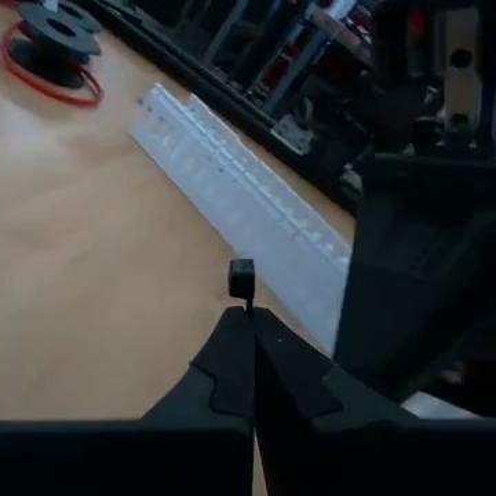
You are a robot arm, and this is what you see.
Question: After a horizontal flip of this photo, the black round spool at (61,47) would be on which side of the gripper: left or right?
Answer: Right.

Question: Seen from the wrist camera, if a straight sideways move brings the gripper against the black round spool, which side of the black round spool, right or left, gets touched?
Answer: Right.

